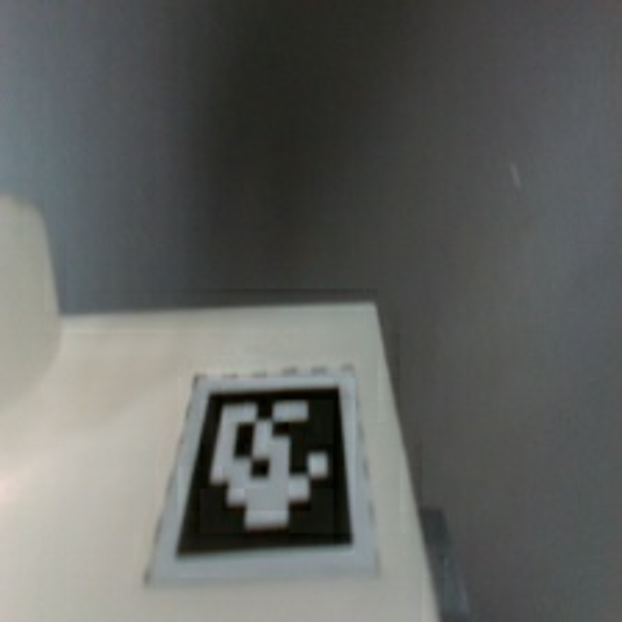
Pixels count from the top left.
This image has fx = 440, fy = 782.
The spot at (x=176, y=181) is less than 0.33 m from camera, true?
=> Yes.
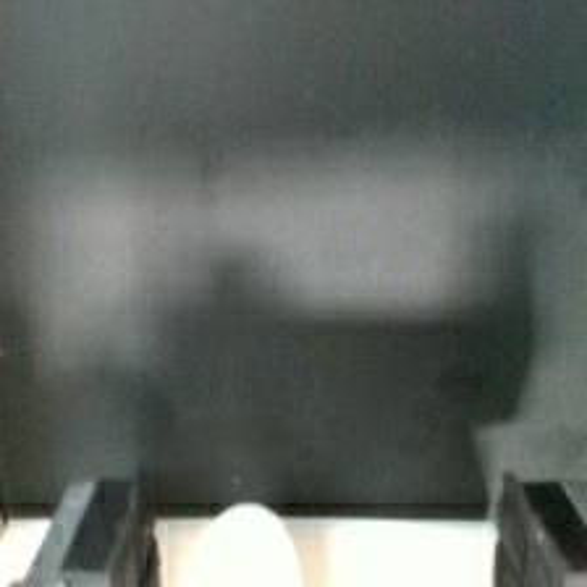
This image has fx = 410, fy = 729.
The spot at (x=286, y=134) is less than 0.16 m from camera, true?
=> Yes.
